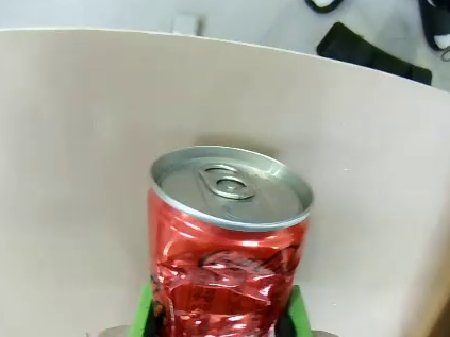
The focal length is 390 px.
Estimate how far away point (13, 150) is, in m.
0.14
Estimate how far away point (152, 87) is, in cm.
11.8
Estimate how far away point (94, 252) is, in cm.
15.7
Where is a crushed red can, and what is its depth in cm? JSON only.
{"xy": [228, 270], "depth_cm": 10.6}
